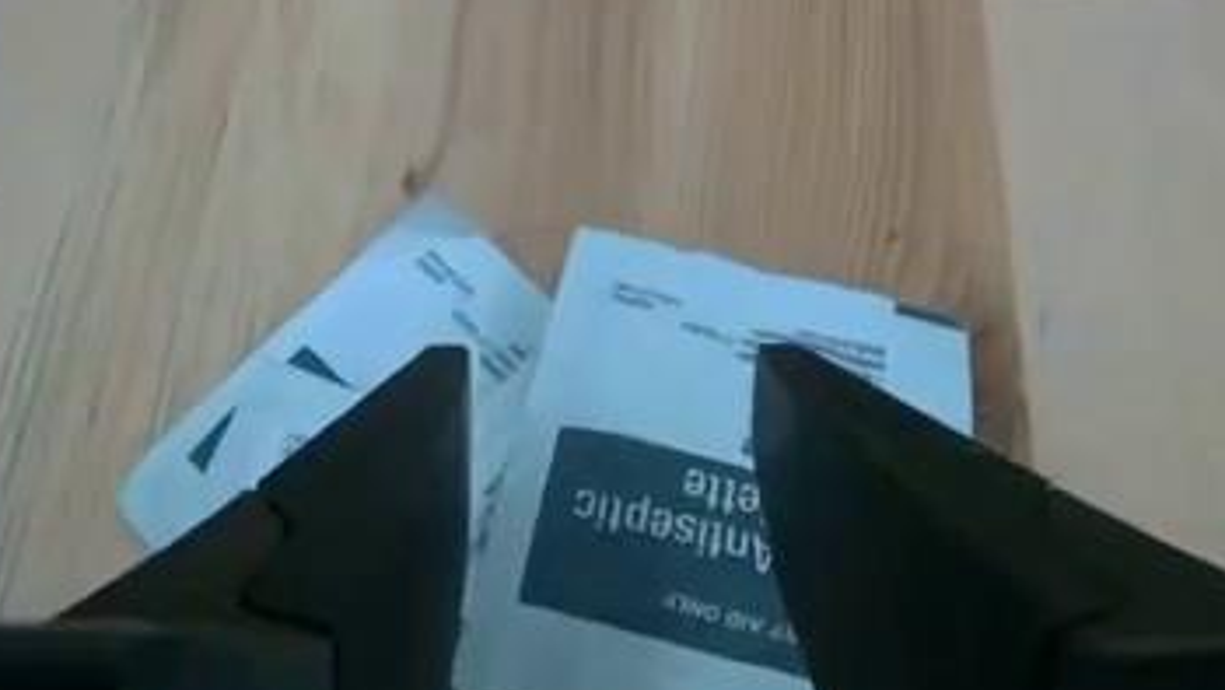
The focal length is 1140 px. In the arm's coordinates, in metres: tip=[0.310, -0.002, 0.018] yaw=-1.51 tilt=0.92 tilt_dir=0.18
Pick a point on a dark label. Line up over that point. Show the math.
Dark label: pixel (652, 548)
Going straight down, the gripper lands at: (637, 490)
Offset right in the image ≈ 0.001 m
Offset up in the image ≈ -0.006 m
Image right, in the arm's axes = (cos(yaw), sin(yaw)) = (cos(-1.51), sin(-1.51)) = (0.061, -0.998)
Image up, in the arm's axes = (-sin(yaw), cos(yaw)) = (0.998, 0.061)
Move = offset right × image right + offset up × image up = 0.001 × (0.061, -0.998) + (-0.006) × (0.998, 0.061) = (-0.006, -0.001) m
Target = tip + move = (0.310, -0.002) + (-0.006, -0.001) = (0.304, -0.003) m
Distance to move = √((-0.006)² + (-0.001)²) = 0.006 m
Lined up to begin with (within 0.02 m)? 0.006 < 0.02, so yes
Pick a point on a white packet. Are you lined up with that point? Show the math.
White packet: pixel (628, 639)
Going straight down, the gripper lands at: (637, 490)
Offset right in the image ≈ -0.002 m
Offset up in the image ≈ -0.016 m
Image right, in the arm's axes = (cos(yaw), sin(yaw)) = (cos(-1.51), sin(-1.51)) = (0.061, -0.998)
Image up, in the arm's axes = (-sin(yaw), cos(yaw)) = (0.998, 0.061)
Move = offset right × image right + offset up × image up = -0.002 × (0.061, -0.998) + (-0.016) × (0.998, 0.061) = (-0.016, 0.001) m
Target = tip + move = (0.310, -0.002) + (-0.016, 0.001) = (0.294, -0.001) m
Distance to move = √((-0.016)² + 0.001²) = 0.016 m
Lined up (within 0.02 m)? 0.016 < 0.02, so yes
